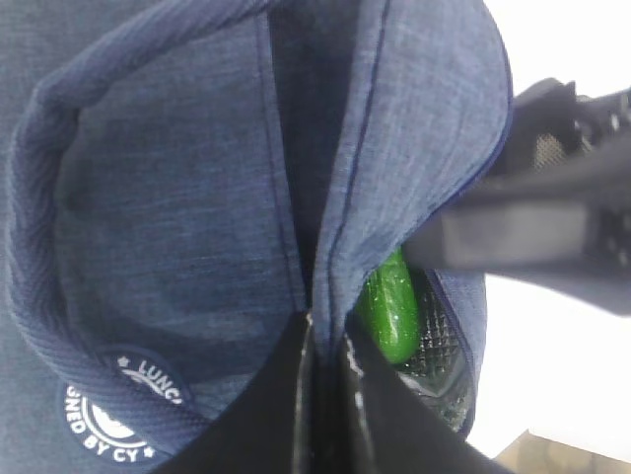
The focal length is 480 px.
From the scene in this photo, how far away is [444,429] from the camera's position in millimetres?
71

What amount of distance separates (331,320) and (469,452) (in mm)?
43

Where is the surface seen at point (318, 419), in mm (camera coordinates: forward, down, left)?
(99, 40, -1)

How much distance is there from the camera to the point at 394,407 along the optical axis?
0.077 metres

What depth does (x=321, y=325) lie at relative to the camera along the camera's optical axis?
103mm

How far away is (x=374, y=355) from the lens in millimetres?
94

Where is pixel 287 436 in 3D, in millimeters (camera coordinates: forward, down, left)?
(68, 30, 4)

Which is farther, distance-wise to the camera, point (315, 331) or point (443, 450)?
point (315, 331)

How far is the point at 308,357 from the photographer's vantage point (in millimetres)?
96

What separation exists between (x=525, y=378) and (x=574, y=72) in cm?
34.1

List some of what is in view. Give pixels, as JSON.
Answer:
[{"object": "cucumber", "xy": [389, 306]}]

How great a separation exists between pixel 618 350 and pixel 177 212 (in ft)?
2.006

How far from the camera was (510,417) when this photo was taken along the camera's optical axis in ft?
1.574

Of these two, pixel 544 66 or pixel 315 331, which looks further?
pixel 544 66

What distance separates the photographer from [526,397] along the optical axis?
1.620ft

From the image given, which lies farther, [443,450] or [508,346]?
[508,346]

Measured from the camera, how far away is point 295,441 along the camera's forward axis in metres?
0.068

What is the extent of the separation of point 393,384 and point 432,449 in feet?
0.062
